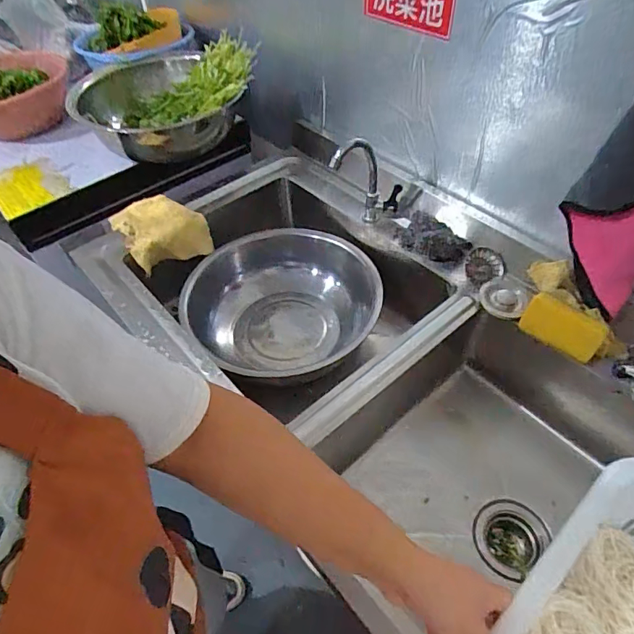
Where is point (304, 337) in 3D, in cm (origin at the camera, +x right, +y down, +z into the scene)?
(-2.7, 4.4, 98.9)

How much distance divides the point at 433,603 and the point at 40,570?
0.902 ft

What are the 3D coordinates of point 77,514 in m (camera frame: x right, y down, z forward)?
(-0.119, 0.098, 0.231)

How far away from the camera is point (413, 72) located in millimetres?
909

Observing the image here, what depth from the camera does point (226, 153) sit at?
115.1 centimetres

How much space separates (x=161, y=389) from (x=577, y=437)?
0.739m

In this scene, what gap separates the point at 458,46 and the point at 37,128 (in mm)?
961

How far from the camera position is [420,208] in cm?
94.4

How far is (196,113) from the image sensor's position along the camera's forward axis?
971mm

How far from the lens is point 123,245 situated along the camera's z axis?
917 millimetres

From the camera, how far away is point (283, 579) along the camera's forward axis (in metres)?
1.203

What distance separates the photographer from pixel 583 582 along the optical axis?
0.471m

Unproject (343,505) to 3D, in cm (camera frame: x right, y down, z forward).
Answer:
(2.1, 14.7, 36.4)

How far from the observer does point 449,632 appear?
35.0cm

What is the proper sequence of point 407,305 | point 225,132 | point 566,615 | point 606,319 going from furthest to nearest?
1. point 225,132
2. point 407,305
3. point 606,319
4. point 566,615

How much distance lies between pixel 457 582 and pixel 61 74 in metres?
1.388

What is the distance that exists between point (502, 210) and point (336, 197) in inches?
13.95

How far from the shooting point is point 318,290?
1.040 metres

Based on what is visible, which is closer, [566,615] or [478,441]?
[566,615]

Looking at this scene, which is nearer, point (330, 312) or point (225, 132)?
point (330, 312)

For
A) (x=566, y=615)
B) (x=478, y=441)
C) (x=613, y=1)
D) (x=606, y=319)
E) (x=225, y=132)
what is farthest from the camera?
(x=225, y=132)

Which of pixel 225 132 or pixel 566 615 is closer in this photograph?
pixel 566 615

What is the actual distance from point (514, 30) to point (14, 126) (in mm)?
1100
